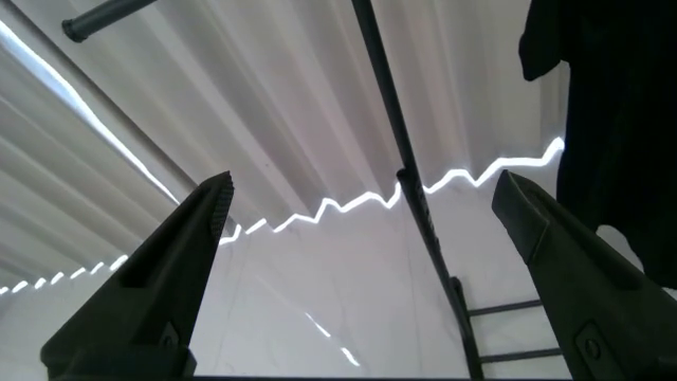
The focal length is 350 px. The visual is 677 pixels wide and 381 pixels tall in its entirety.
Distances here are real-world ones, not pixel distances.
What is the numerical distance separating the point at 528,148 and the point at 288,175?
37.04 inches

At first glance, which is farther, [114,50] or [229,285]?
[229,285]

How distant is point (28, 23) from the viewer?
3.439 feet

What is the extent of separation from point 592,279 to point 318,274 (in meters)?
1.339

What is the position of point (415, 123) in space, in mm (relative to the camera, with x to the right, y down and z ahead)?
(286, -253, 1245)

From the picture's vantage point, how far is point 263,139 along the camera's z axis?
1.310 metres

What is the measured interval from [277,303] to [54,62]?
1155 millimetres

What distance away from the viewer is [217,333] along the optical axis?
1440 millimetres

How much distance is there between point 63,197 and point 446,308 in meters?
1.716

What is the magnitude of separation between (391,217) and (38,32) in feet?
4.463

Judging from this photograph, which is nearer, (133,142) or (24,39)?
(24,39)

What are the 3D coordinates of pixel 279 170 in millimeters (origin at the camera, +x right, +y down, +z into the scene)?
(-231, -93, 1424)

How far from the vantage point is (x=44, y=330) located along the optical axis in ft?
5.904

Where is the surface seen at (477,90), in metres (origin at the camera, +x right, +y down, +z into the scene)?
(0.466, -0.339, 1.130)

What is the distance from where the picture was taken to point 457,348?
1075 mm

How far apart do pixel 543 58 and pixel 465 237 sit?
2.640 ft

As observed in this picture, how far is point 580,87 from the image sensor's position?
0.598m

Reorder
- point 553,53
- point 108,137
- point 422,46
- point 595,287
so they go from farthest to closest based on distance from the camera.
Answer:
point 108,137, point 422,46, point 553,53, point 595,287

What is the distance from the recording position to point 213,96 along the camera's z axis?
3.868 feet

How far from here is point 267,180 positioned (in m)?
1.467

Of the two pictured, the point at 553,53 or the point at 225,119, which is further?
the point at 225,119

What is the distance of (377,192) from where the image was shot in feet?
4.949

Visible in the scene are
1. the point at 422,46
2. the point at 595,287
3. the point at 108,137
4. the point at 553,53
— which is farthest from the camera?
the point at 108,137
